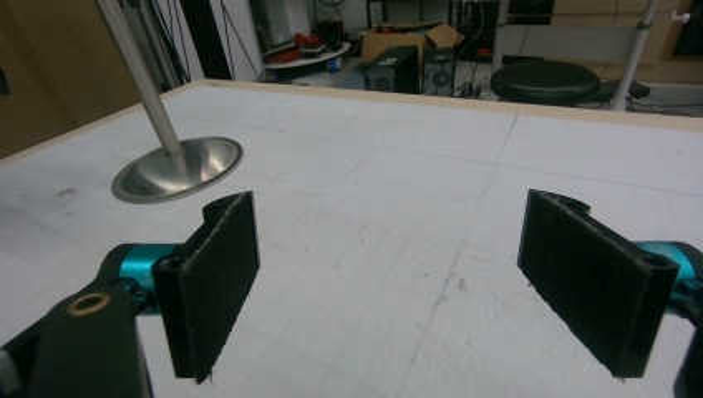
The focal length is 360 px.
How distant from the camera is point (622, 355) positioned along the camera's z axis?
67 millimetres

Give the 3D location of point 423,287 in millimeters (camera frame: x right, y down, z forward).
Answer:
(48, 60, 242)

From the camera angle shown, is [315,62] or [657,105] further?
[315,62]

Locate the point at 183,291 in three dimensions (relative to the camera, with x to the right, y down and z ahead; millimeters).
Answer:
(-31, 17, 66)

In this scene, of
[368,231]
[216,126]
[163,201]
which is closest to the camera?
[368,231]

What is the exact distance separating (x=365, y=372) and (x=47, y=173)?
0.487 metres

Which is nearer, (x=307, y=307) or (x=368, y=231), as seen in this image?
(x=307, y=307)

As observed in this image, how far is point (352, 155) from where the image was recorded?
15.91 inches

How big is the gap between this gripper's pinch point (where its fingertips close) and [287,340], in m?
0.141

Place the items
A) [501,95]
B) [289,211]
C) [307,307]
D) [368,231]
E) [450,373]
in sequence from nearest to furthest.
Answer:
1. [450,373]
2. [307,307]
3. [368,231]
4. [289,211]
5. [501,95]

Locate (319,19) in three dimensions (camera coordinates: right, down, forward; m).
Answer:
(-0.304, -1.701, 3.405)

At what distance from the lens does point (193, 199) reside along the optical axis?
36.2 cm

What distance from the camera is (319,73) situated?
9.498 feet

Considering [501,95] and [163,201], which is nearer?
[163,201]

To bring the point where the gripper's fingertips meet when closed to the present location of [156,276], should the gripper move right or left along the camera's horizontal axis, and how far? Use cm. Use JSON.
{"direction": "left", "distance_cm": 4.5}

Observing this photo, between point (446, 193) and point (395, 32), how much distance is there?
8.812ft

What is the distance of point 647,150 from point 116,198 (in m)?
0.541

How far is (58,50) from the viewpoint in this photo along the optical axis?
53.47 inches

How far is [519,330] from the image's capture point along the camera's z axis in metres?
0.208

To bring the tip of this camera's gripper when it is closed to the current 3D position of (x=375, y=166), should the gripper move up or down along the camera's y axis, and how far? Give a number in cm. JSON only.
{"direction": "up", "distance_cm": 4.0}

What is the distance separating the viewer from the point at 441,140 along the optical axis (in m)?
0.411

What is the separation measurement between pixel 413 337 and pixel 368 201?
142 mm

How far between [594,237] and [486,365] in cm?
14.8

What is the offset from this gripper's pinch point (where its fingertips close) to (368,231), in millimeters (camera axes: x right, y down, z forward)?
(6, 20, 183)

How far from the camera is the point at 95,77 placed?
1.472 meters

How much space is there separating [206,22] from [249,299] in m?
1.424

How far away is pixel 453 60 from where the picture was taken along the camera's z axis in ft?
5.693
